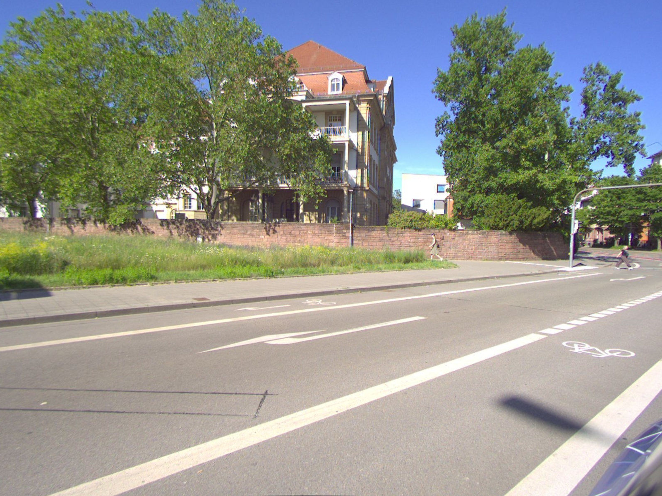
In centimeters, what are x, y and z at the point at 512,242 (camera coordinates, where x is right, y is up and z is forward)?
(1421, 44, 3303)

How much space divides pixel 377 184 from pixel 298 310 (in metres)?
44.5

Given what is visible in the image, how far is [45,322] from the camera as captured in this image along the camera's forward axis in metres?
7.16

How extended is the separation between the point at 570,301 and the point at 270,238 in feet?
74.2

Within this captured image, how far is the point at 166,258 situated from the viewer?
14.1 meters

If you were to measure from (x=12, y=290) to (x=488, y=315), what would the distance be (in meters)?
10.7

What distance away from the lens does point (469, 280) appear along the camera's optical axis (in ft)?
56.6

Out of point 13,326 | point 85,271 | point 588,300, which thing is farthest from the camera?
point 588,300

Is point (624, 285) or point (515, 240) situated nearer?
point (624, 285)

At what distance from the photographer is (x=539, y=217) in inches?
1263

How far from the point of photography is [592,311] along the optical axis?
9698mm

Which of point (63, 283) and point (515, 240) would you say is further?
point (515, 240)

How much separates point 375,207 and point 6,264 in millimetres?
41636

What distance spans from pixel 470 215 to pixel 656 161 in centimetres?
3963

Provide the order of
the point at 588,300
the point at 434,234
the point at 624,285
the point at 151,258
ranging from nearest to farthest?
the point at 588,300 → the point at 151,258 → the point at 624,285 → the point at 434,234

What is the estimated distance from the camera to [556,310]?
32.0 feet

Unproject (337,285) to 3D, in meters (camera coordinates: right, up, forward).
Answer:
(0.18, -1.13, 12.78)

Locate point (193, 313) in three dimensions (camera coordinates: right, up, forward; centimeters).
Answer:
(-282, -130, 832)

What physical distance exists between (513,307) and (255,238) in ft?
77.4

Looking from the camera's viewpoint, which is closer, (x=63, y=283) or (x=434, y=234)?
(x=63, y=283)

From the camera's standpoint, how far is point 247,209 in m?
45.5

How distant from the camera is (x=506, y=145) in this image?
32.9m

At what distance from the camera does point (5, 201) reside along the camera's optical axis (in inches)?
2308
